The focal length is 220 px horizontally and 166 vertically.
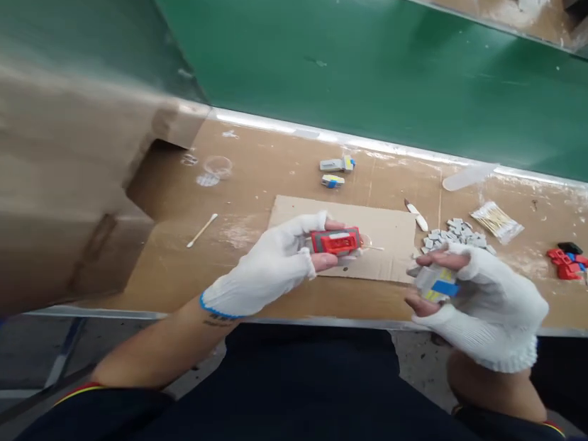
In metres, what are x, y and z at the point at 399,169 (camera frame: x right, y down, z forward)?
(0.197, -0.126, 0.382)

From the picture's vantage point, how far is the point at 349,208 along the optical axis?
36.1 cm

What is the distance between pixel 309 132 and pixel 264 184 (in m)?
0.16

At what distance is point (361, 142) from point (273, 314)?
1.329ft

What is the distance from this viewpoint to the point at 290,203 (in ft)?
1.18

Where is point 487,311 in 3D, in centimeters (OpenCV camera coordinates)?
(13.6, 8.6, 13.5)

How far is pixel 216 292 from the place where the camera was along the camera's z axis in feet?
0.74

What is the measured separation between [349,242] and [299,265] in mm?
56

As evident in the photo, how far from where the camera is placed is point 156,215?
0.37 meters

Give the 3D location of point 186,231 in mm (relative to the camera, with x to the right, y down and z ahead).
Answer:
(-148, 22, 356)

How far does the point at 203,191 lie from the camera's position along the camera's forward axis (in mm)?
371

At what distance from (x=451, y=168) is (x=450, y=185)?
5.0 cm

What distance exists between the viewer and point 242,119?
0.41 meters

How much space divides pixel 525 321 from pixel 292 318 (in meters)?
0.27

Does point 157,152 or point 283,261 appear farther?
point 157,152

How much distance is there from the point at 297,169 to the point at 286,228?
0.20m

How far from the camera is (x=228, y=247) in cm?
35.2

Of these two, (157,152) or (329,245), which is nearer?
(329,245)

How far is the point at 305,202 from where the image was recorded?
0.36 meters

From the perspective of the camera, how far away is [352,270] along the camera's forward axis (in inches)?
13.17
